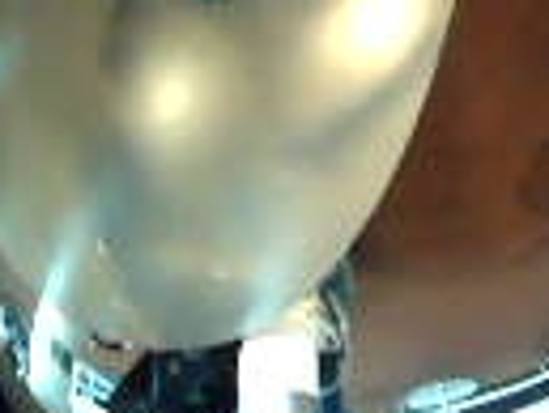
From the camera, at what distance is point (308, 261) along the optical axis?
0.293 m

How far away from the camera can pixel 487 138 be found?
3.067 ft

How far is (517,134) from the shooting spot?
892mm

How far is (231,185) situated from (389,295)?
1497 mm

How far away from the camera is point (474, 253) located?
1318 millimetres

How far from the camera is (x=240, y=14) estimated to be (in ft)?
0.589

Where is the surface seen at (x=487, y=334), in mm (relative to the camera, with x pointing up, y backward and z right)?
(-924, -1806, 1205)

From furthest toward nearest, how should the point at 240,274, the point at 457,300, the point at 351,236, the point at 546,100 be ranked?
the point at 457,300 → the point at 546,100 → the point at 240,274 → the point at 351,236

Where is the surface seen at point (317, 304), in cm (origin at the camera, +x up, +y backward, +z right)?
(-12.3, -44.1, 4.5)

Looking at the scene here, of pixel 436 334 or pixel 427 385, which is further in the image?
pixel 427 385

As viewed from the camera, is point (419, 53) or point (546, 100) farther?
point (546, 100)

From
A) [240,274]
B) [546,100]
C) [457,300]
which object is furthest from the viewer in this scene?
[457,300]

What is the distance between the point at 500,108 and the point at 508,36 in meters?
0.264

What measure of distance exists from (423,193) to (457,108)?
37.1 centimetres

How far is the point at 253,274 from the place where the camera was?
319 mm

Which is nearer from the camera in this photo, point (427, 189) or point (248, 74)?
point (248, 74)

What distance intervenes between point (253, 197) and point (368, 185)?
0.279ft

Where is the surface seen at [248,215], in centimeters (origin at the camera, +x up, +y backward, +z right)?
(-0.6, -27.2, -1.9)

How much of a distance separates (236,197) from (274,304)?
12.9 centimetres

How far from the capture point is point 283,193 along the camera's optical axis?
25.0 cm

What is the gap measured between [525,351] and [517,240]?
147.8 centimetres

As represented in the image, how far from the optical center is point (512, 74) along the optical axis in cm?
76.4

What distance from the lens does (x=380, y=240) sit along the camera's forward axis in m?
1.340
